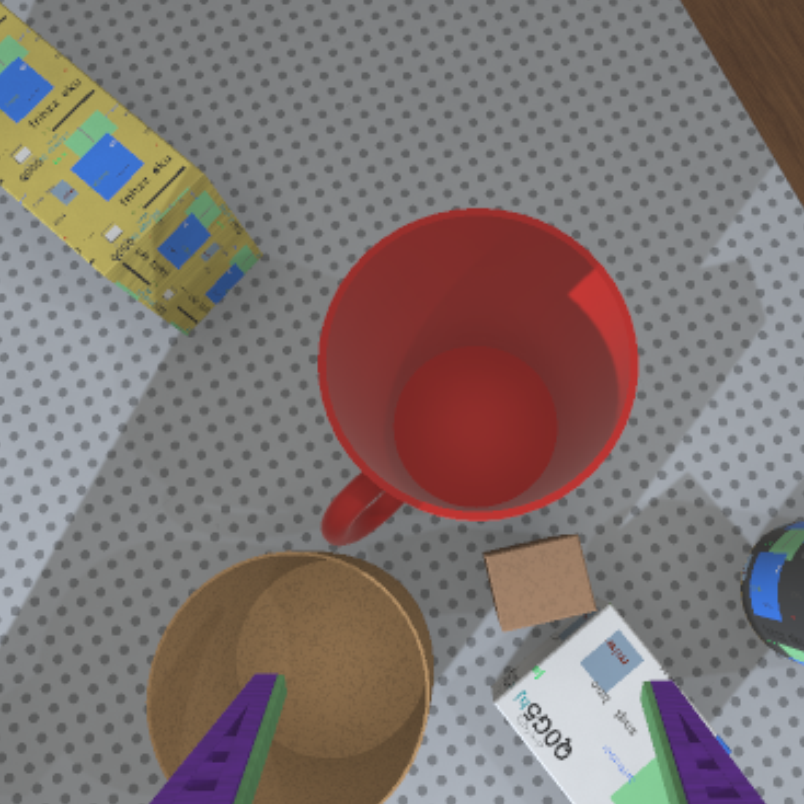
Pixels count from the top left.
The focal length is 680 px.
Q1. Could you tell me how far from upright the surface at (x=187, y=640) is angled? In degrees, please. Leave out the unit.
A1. 1

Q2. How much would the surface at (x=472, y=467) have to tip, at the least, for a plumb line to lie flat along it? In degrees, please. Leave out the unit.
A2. 90

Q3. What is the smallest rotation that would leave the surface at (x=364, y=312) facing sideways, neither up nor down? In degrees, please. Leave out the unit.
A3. 2

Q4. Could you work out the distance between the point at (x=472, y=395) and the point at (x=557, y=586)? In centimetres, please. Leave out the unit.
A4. 11.4

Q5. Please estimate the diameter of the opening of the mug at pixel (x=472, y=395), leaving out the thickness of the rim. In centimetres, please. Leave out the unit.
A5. 9.4

